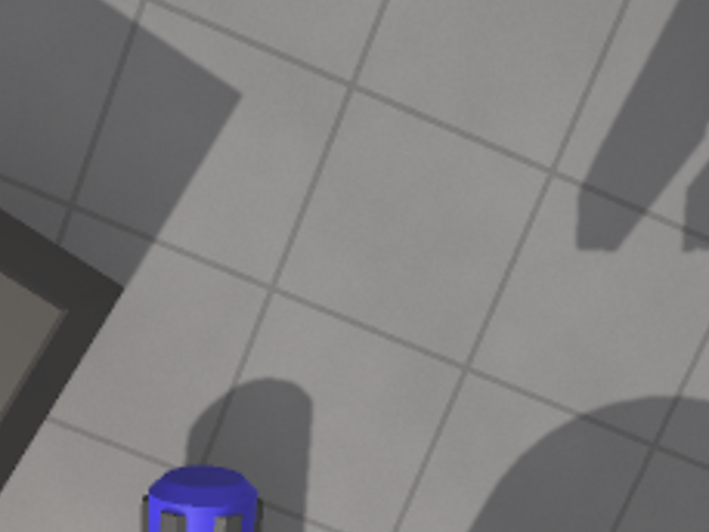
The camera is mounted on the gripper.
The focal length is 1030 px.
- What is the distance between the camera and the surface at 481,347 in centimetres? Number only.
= 21.6
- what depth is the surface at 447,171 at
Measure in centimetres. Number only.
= 21.3
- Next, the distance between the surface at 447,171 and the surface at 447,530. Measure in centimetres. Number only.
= 7.7
